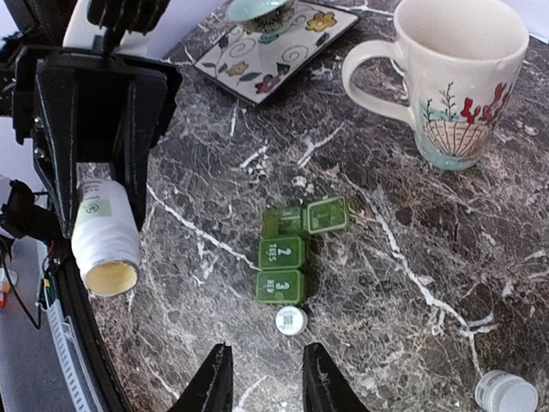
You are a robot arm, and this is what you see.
> To keep a tool well away from the white pill bottle at 105,235, on which side of the white cap at 290,318 should it wait, right or left in the image?
Right.
> Which way should I push the white pill bottle at 105,235 to get it closer to the white cap at 290,318: left or right, from the camera's view?
Right.
> If someone wrongly assumed the white cap at 290,318 and the white pill bottle at 105,235 were equally far from the camera, would they underestimate or overestimate how big the white cap at 290,318 is compared with the white pill bottle at 105,235?
Underestimate.
> If you rotated this photo by 180 degrees, would the white cap at 290,318 be the higher of the two, compared with the white pill bottle at 105,235?
Yes.
> A scanner reads this picture one horizontal line at a time, beginning with the top line. Which of the white cap at 290,318 or the white pill bottle at 105,235 does it reach first?
The white pill bottle.
> If an ultrasonic sensor beside the lens pinged both, which echo would return last: the white pill bottle at 105,235 or the white cap at 290,318?
The white cap.
